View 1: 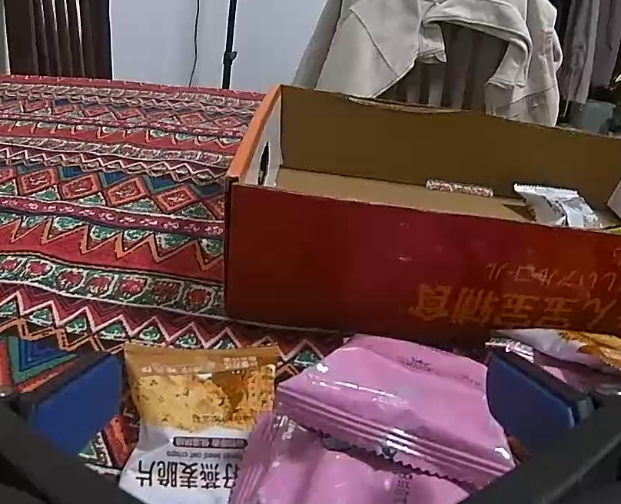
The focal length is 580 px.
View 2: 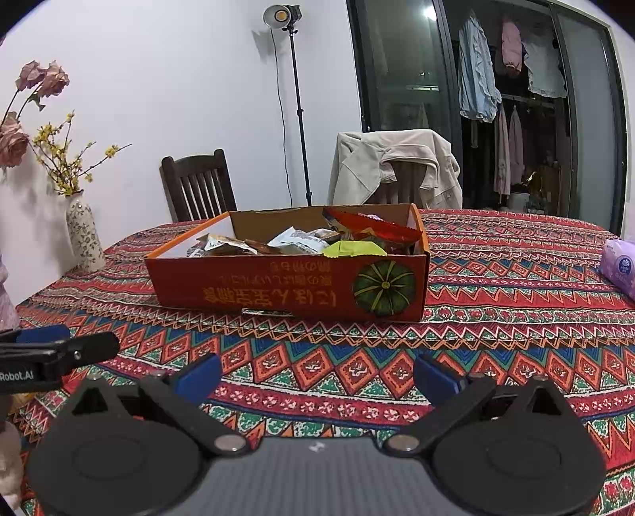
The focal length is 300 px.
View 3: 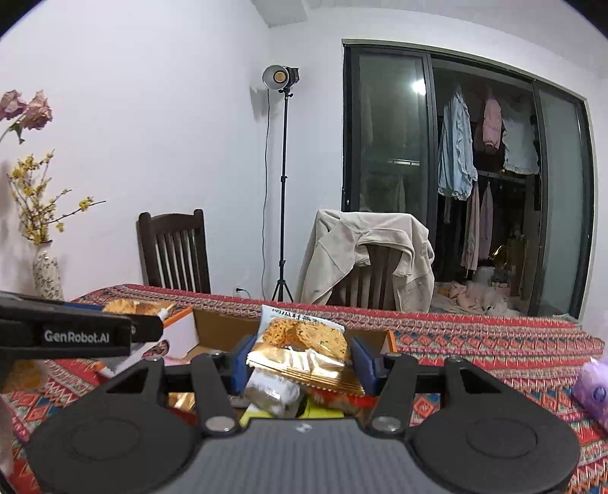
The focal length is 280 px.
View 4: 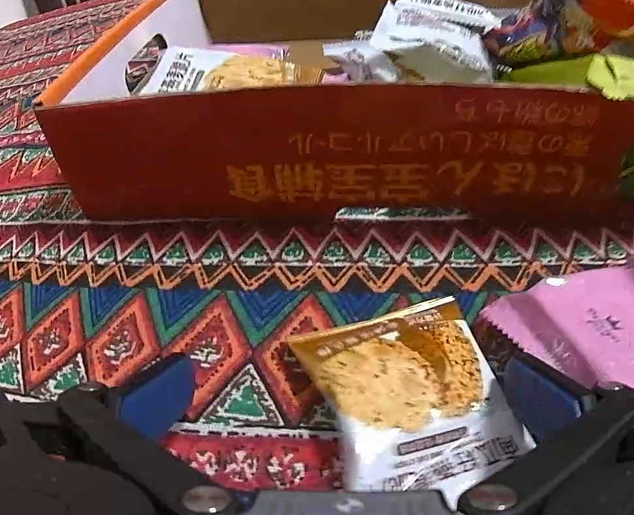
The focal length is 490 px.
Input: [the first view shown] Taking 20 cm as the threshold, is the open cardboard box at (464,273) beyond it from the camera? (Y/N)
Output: Y
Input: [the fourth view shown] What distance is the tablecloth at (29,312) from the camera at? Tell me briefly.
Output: About 19.6 cm.
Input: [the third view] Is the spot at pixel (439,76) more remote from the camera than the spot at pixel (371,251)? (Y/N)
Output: Y
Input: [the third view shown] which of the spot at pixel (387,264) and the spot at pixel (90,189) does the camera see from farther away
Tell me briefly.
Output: The spot at pixel (387,264) is the farther one.
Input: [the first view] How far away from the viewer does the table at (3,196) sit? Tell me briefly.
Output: It's about 36.0 cm away.
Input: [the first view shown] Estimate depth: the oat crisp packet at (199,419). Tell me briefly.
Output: That's 18.9 cm.
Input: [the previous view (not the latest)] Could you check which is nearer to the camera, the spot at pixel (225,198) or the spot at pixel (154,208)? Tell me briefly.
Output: The spot at pixel (154,208), it seems.
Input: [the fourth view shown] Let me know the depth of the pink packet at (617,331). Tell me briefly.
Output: Somewhere near 13.6 cm.
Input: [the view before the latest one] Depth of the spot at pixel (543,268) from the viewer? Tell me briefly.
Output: Estimated at 171.3 cm.
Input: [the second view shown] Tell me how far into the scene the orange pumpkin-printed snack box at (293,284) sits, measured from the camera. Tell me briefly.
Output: I'd say 28.3 cm.
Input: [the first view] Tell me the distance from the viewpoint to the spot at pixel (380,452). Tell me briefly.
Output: 16.6 cm from the camera.
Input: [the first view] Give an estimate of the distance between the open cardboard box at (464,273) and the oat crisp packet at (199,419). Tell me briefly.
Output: About 13.4 cm.
